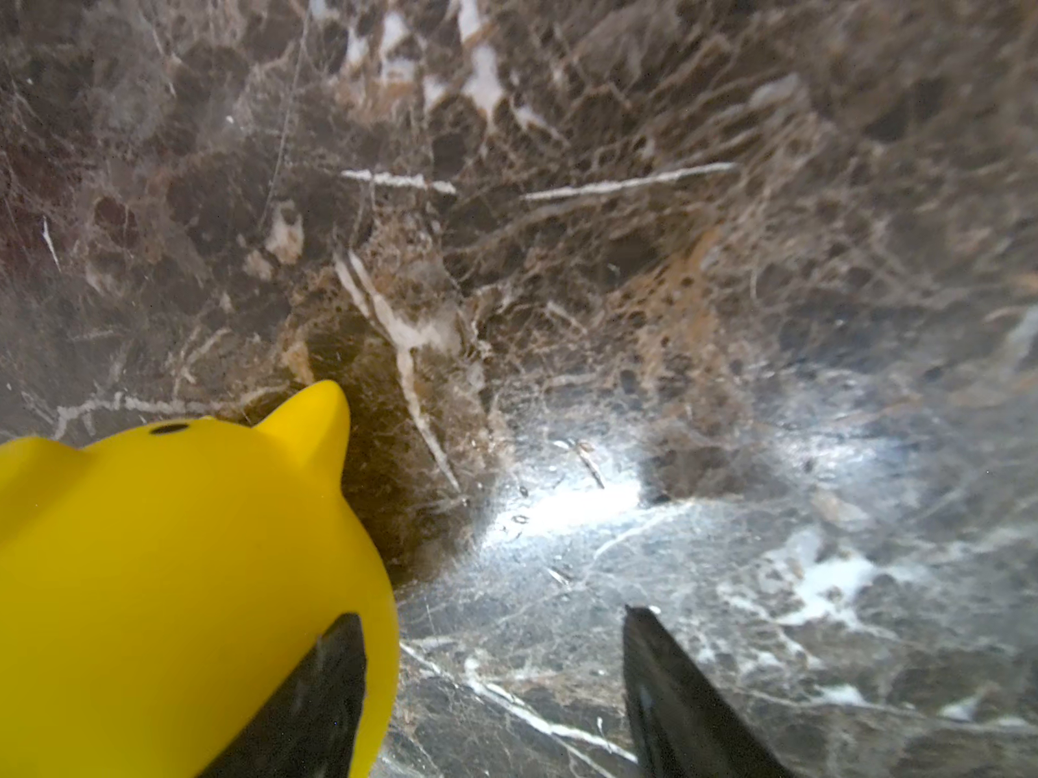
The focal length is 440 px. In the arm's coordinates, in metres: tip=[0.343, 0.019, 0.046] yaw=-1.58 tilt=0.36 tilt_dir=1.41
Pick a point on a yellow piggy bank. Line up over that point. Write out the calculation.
Yellow piggy bank: pixel (133, 606)
Going straight down, the gripper lands at: (540, 523)
Gap right in the picture ≈ -0.055 m
Gap up in the picture ≈ 0.021 m, ignoring height (the point only appears below the landing spot because of the viewpoint)
Picture right, in the arm's axes = (cos(yaw), sin(yaw)) = (cos(-1.58), sin(-1.58)) = (-0.009, -1.000)
Picture up, in the arm's axes = (-sin(yaw), cos(yaw)) = (1.000, -0.009)
Move = gap right * picture right + gap up * picture up = -0.055 * (-0.009, -1.000) + 0.021 * (1.000, -0.009) = (0.021, 0.055) m
New position = tip + move = (0.343, 0.019) + (0.021, 0.055) = (0.364, 0.074) m
Length of the move = sqrt(0.021^2 + 0.055^2) = 0.059 m
Lined up before moving (within 0.02 m)? 0.059 >= 0.02, so no
